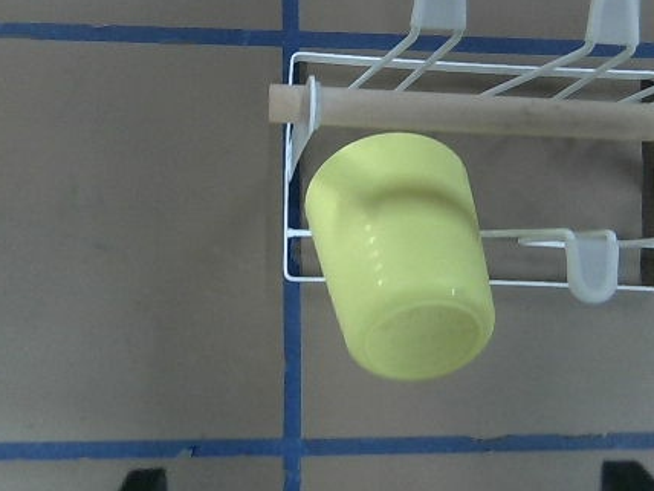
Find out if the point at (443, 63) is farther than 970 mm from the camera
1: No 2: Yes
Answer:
1: No
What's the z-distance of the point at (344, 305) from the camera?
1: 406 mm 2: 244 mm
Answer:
2: 244 mm
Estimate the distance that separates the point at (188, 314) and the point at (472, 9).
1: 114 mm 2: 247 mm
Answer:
2: 247 mm
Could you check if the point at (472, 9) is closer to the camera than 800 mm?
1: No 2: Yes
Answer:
2: Yes
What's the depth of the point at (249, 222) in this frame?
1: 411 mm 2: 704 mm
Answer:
1: 411 mm
